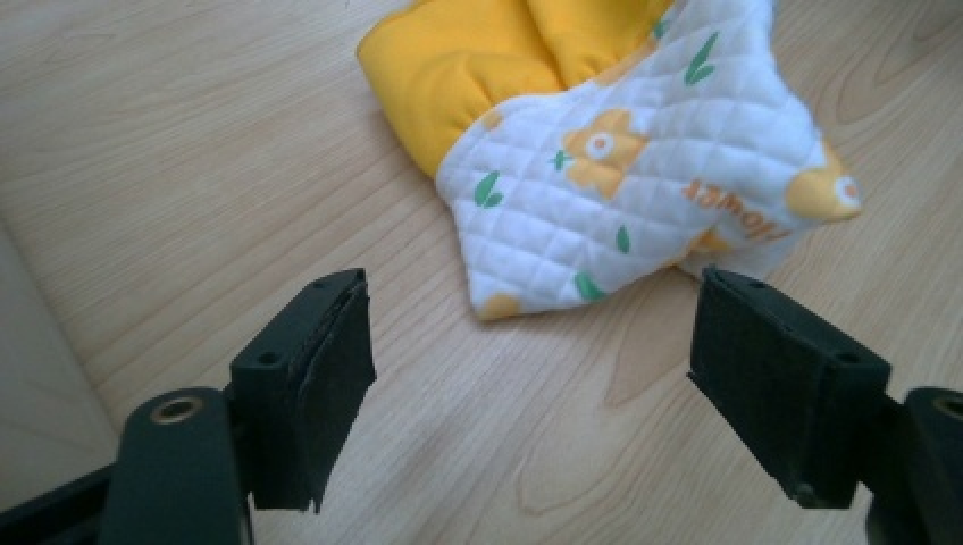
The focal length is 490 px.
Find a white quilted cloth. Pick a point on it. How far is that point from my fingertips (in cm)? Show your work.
Where the fingertips would meet: at (523, 305), depth ≈ 11.4 cm
White quilted cloth: at (632, 175), depth ≈ 14.9 cm
Ahead = object depth - fingertip depth = 14.9 - 11.4 = 3.5 cm
Right of the fingertips ≈ 3.6 cm
Down from the fingertips ≈ -3.7 cm
Total distance = sqrt(ahead^2 + right^2 + down^2) = sqrt(3.5^2 + 3.6^2 + (-3.7)^2) = 6.2 cm
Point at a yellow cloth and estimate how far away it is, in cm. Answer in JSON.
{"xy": [455, 55], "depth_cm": 18.6}
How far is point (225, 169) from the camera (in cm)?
20.2
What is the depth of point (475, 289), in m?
0.169
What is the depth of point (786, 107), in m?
0.124
